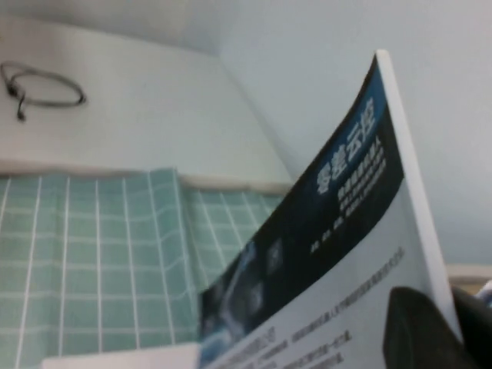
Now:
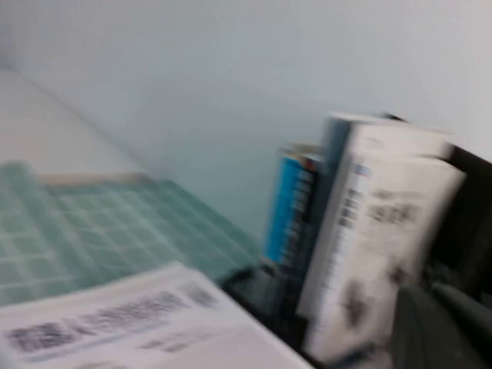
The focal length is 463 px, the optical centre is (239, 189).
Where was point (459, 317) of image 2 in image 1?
on the gripper
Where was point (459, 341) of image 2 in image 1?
on the gripper
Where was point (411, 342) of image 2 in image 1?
on the gripper
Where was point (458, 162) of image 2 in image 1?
out of view
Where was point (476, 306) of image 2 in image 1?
on the gripper
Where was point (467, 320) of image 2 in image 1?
on the gripper
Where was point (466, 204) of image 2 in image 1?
out of view
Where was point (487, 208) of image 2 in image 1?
out of view
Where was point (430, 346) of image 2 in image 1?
on the gripper
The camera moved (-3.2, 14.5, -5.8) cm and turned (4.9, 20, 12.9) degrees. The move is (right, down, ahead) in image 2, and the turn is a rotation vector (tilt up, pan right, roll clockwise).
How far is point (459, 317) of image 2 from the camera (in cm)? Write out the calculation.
Same point in image 1: it moves with the camera, so can't triangulate
Depth ≈ 9.6 cm
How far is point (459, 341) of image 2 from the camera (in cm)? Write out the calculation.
Same point in image 1: it moves with the camera, so can't triangulate
Depth ≈ 8.7 cm
